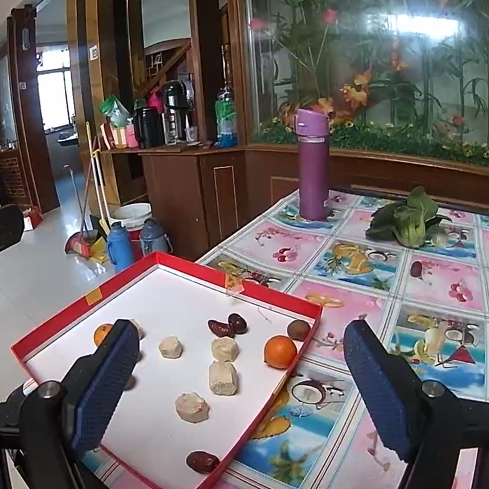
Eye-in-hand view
Estimate the orange at (281, 352)'s real width, not how big it looks in the image. Tell me briefly.
The orange at (281, 352): about 3.2cm.

What's the depth to the red-rimmed white tray? Tell me briefly.
It's 42.0cm away.

Guess how far the brown fruit at (298, 328) is from the lens. Tell me briefly.
The depth is 34.1cm.

